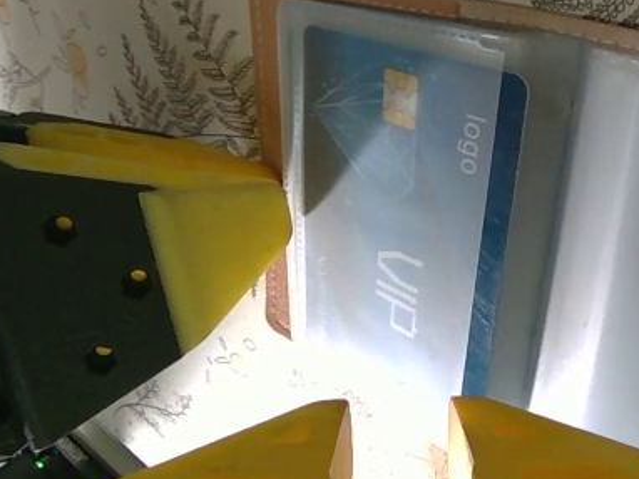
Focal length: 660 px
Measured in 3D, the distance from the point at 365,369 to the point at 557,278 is 7 centimetres.
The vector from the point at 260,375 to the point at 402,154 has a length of 12 centimetres.
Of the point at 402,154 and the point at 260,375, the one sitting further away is the point at 260,375.
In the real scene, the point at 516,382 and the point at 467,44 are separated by 7 centimetres, point to point.
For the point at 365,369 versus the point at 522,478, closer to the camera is the point at 522,478.
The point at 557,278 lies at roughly 12 centimetres from the camera.
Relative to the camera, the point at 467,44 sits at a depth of 11 centimetres.
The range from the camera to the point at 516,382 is 13 centimetres.
